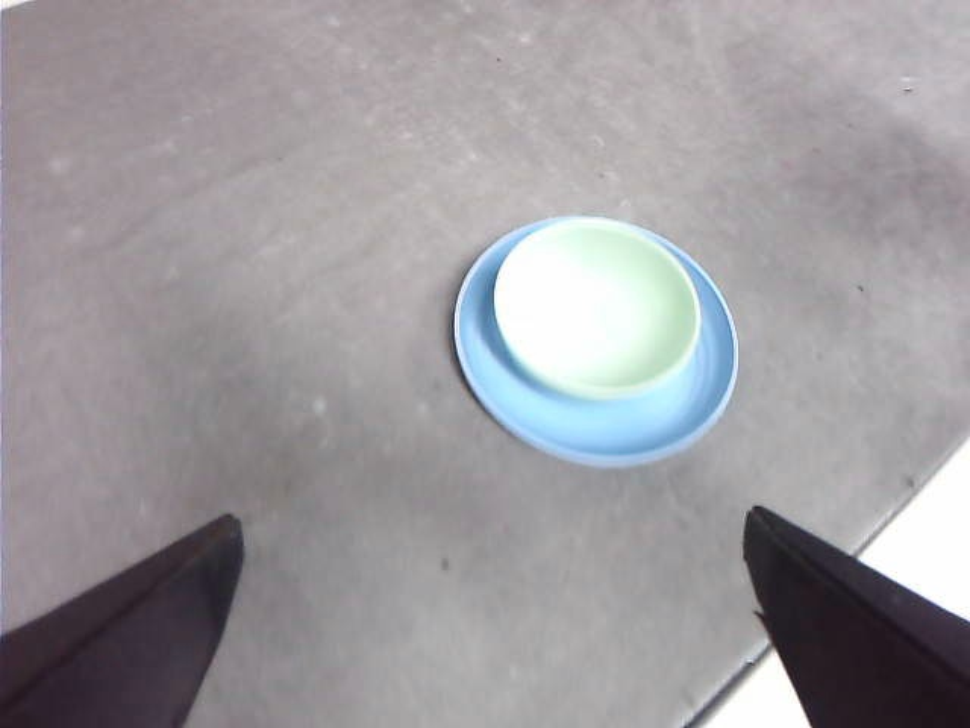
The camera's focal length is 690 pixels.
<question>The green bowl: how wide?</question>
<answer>13.6 cm</answer>
